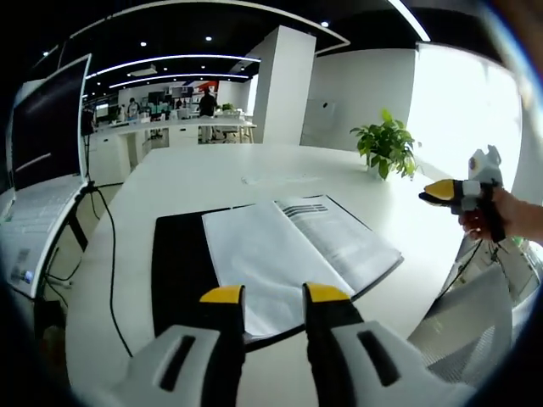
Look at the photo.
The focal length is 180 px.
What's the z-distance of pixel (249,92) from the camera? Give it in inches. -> 227 in.
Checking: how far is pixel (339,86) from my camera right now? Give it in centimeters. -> 276 cm.
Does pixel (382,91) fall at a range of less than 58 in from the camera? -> Nope.
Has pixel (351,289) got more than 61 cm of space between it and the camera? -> Nope.
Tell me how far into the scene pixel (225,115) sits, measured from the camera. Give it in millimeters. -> 3910 mm.
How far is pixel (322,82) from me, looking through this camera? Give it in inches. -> 122 in.
